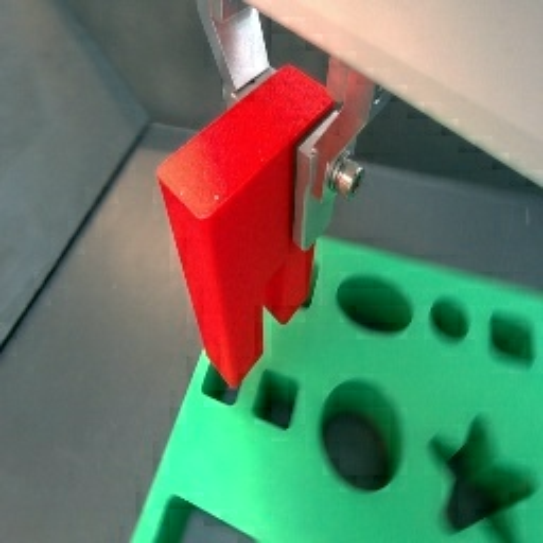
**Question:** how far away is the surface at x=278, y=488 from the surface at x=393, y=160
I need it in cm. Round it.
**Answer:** It comes to 29 centimetres.

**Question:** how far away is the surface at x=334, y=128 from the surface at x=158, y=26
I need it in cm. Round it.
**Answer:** It comes to 36 centimetres.

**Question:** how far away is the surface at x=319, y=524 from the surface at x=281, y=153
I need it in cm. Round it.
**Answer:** It comes to 16 centimetres.

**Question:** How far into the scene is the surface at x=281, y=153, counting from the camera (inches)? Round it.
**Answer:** About 4 inches.

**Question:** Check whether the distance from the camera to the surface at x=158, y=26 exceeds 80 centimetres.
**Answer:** No

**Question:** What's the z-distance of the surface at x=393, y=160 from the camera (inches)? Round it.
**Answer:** The depth is 15 inches.

